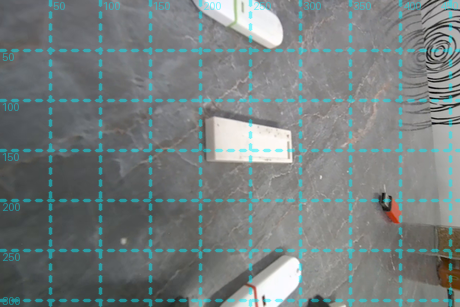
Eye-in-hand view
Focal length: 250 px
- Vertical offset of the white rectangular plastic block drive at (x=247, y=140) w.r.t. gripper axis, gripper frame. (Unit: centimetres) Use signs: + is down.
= -4.6
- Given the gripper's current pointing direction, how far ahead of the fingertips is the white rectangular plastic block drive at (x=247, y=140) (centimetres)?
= 4.8
